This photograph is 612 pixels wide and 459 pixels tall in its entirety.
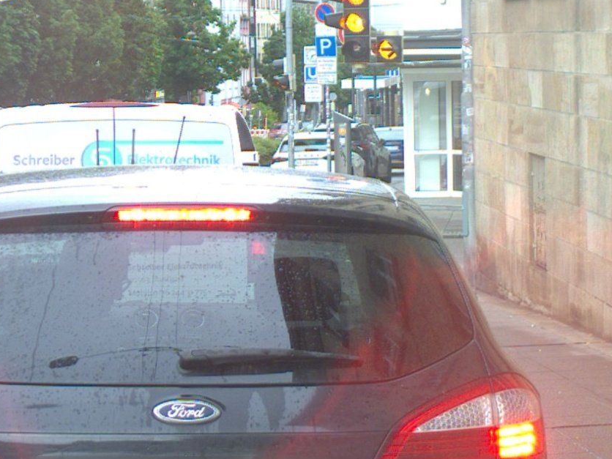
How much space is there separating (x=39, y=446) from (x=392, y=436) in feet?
2.49

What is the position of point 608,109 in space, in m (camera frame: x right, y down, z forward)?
(2.21, -0.87, 18.50)

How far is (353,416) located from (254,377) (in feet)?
0.77

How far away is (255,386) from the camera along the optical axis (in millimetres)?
5275

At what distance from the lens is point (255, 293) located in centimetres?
532

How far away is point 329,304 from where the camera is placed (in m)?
5.27

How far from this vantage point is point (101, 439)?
17.2 ft

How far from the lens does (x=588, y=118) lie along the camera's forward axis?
766 inches

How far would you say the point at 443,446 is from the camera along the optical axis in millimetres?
5341

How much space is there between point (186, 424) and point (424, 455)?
0.51 m

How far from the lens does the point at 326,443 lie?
525 cm

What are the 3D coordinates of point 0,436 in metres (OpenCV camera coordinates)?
(-0.65, 0.44, 5.31)

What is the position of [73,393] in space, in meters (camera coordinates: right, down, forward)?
(-0.49, 0.35, 5.32)

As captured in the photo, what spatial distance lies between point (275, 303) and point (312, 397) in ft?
0.74

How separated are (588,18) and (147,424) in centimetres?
1432

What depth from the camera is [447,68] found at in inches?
1667

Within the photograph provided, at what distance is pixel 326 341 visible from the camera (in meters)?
5.20

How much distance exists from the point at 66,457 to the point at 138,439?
0.16 metres
